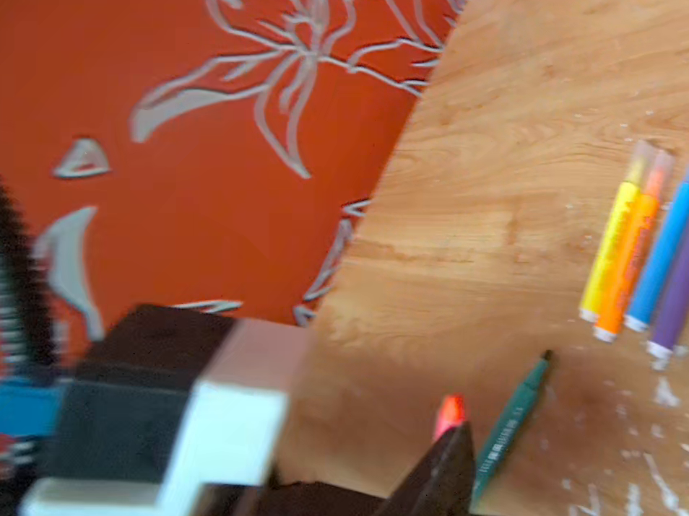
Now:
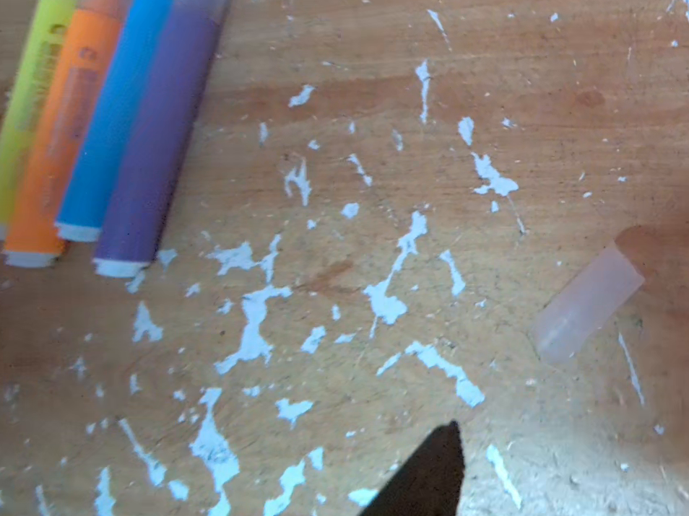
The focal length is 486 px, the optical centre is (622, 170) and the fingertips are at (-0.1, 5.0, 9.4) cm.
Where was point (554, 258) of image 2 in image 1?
out of view
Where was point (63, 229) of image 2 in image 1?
[629, 320]
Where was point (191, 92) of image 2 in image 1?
out of view
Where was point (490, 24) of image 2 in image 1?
out of view
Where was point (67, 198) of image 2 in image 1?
[634, 303]
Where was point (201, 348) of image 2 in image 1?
out of view
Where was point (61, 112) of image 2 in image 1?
[630, 252]
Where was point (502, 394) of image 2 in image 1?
out of view
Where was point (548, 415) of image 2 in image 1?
out of view
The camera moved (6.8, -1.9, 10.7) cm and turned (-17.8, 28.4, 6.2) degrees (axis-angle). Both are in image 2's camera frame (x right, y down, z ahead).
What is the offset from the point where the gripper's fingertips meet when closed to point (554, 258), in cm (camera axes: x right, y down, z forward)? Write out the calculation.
Same point in image 1: out of view, so can't triangulate
Depth by eye ≈ 16.1 cm
Right of the camera ≈ -2.3 cm
Down from the camera ≈ 2.7 cm
From the fingertips = (right, down, depth) - fingertips = (-2.3, 2.7, 16.1) - (-0.1, 5.0, 9.4) = (-2.2, -2.3, 6.7) cm
Between the fingers? no
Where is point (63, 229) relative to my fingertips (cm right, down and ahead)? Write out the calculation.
Same point in image 1: (629, 320)
Lens distortion: small
With the camera's turn undone = (629, 320) rotated by (17.8, -28.4, -6.2) degrees = (383, 182)
Shift in x = 383 - 63 = 320 px
Pixels from centre = 383 - 622 = -239 px
Depth = (focal length × move right - pixels from centre × move ahead) / shift = (486 × 6.8 - (-239) × 10.7) / 320 = (3304.8 - (-2557.3)) / 320 = 5862.1 / 320 = 18.3 cm
Right of the camera = (x - centre x) × depth / focal length = (63 - 622) × 18.3 / 486 = -21.0 cm
Down from the camera = (y - centre y) × depth / focal length = (229 - 170) × 18.3 / 486 = 2.2 cm
From the fingertips = (right, down, depth) - fingertips = (-21.0, 2.2, 18.3) - (-0.1, 5.0, 9.4) = (-20.9, -2.8, 8.9) cm
Between the fingers? no
